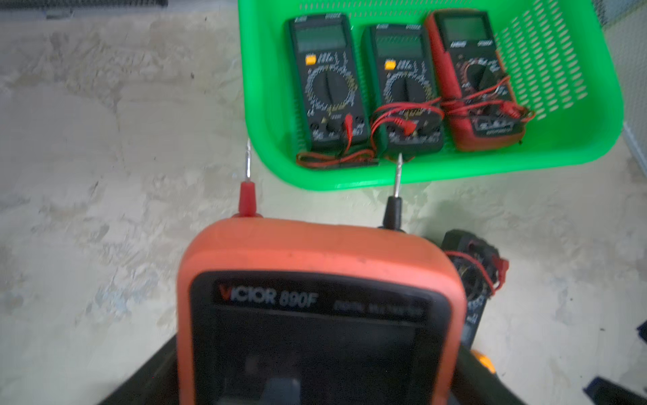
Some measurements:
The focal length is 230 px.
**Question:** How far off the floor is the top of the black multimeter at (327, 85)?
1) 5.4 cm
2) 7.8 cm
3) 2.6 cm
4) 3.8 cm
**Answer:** 4

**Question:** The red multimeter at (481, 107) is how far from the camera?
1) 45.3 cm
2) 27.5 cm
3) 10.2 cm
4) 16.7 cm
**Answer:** 2

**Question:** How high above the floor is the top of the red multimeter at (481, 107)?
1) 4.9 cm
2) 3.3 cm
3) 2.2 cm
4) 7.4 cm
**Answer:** 1

